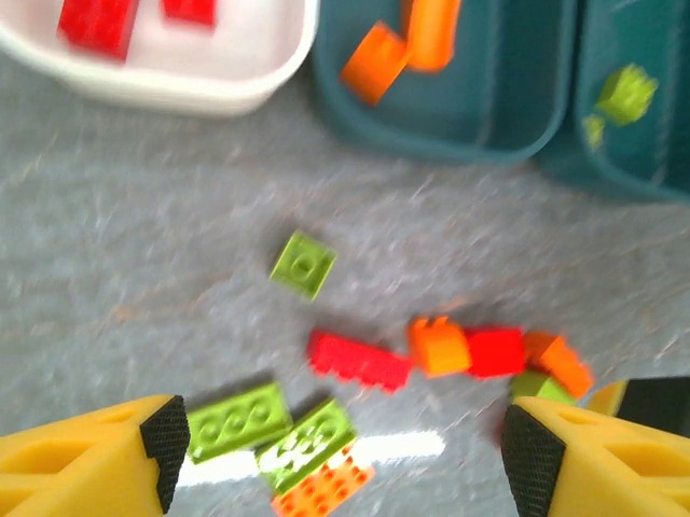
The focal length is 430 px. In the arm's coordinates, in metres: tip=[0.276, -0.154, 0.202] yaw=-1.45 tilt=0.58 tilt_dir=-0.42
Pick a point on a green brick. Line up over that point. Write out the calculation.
Green brick: pixel (628, 92)
Where the gripper would land: (255, 324)
Gap right in the picture: about 0.295 m
Gap up in the picture: about 0.174 m
Picture right, in the arm's axes = (cos(yaw), sin(yaw)) = (cos(-1.45), sin(-1.45)) = (0.121, -0.993)
Picture up, in the arm's axes = (-sin(yaw), cos(yaw)) = (0.993, 0.121)
Move = gap right * picture right + gap up * picture up = 0.295 * (0.121, -0.993) + 0.174 * (0.993, 0.121) = (0.208, -0.272) m
Goal = tip + move = (0.276, -0.154) + (0.208, -0.272) = (0.484, -0.426) m
Length of the move = sqrt(0.208^2 + (-0.272)^2) = 0.342 m
Already lined up (within 0.02 m)? 0.342 >= 0.02, so no
